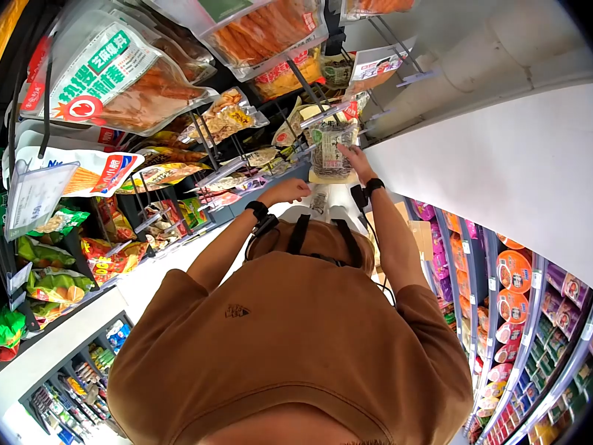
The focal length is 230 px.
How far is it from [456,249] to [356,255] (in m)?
0.79

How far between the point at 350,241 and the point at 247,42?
0.50 m

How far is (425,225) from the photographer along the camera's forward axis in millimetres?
1062

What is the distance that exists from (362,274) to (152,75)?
45.6 cm

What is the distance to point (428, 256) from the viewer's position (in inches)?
43.13

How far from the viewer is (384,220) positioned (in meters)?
0.47

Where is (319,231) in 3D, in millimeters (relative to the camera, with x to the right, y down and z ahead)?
(59, 22, 571)

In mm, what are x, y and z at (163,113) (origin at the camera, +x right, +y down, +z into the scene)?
(-189, -157, 262)

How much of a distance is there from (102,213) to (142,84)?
22.27 inches

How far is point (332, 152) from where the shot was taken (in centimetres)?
65.6

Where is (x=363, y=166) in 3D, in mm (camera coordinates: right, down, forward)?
(186, -153, 602)

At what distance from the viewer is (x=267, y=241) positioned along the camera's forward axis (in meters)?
0.54

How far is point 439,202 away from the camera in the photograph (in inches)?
24.47

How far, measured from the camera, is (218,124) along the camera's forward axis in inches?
16.77

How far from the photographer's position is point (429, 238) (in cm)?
106.7

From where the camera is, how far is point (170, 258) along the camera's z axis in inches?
58.02
